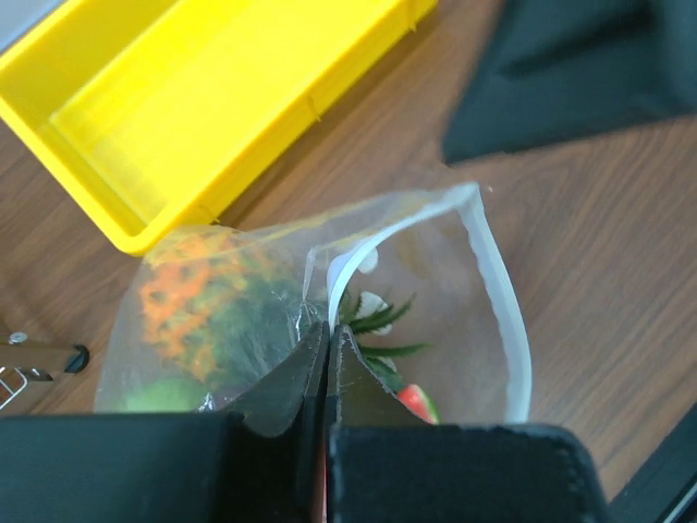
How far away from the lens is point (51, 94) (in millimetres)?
405

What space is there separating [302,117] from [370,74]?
85 mm

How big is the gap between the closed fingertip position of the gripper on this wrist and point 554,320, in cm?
22.7

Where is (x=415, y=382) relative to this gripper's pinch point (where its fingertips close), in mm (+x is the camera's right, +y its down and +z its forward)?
(52, 62, 162)

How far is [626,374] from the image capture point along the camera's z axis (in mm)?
296

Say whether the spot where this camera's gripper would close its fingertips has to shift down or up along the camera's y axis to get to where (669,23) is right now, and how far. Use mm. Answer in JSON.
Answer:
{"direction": "up", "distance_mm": 74}

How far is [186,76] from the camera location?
0.414 meters

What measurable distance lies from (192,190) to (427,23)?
0.270m

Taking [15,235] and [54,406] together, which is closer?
[54,406]

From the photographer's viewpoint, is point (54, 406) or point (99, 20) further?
point (99, 20)

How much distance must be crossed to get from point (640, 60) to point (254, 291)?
182 millimetres

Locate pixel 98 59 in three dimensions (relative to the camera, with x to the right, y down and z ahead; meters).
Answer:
(-0.254, -0.203, 0.415)

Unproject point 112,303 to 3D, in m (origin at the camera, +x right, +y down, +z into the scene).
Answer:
(-0.208, 0.033, 0.361)

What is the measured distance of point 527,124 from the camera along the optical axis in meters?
0.119

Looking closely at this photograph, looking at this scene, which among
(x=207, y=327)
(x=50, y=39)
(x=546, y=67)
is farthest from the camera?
(x=50, y=39)

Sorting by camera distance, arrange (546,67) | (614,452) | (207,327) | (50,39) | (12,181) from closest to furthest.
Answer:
(546,67) < (207,327) < (614,452) < (50,39) < (12,181)

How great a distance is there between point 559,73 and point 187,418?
0.117 metres

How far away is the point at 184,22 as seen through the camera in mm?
431

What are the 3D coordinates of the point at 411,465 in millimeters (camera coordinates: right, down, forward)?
(4, 15, 31)

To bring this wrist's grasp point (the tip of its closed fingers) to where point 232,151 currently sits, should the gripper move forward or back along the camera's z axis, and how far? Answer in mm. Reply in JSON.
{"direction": "forward", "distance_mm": 164}

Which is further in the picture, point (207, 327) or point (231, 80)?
point (231, 80)

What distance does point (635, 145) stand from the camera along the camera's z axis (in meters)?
0.340

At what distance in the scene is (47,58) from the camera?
0.384 m

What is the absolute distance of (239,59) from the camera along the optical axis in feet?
1.349

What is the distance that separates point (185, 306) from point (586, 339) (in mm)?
273

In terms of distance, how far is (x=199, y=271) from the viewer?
24.0 cm

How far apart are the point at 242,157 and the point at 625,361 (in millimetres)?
316
